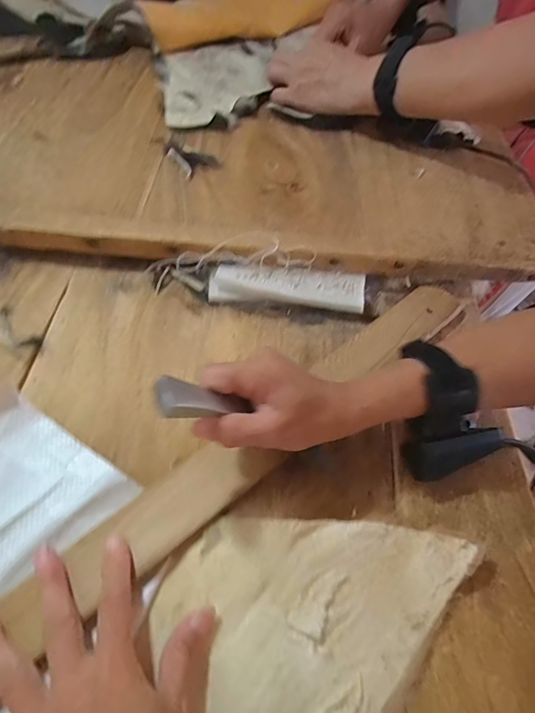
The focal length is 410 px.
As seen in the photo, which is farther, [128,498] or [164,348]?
[164,348]

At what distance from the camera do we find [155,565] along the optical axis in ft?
0.874

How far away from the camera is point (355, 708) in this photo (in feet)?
0.779

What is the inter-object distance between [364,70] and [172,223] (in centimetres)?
27.8

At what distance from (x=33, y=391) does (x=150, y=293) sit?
0.138 metres

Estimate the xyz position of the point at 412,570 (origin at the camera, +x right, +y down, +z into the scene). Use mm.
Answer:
(100, 147, 283)

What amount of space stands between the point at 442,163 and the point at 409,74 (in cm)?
11.2

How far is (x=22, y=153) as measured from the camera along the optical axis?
0.460 m

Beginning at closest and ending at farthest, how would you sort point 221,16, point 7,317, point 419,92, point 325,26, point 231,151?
point 7,317
point 419,92
point 231,151
point 325,26
point 221,16

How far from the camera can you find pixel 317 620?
0.261 m

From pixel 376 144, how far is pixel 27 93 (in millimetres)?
449

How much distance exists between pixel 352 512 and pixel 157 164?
40.9 cm

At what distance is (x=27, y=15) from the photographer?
0.641m

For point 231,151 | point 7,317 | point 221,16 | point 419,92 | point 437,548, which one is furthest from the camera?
point 221,16

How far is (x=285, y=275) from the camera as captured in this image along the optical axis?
40.4cm

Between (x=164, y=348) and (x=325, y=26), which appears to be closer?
(x=164, y=348)

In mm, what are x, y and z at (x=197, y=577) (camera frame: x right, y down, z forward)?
(-45, 143, 266)

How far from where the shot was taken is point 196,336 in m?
0.386

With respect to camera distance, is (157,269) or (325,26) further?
(325,26)

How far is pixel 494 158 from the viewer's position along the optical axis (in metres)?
0.462

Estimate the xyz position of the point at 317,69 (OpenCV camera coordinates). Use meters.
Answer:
(0.059, -0.339, 0.484)

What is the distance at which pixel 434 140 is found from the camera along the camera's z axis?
0.496 metres

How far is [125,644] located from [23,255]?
364 millimetres
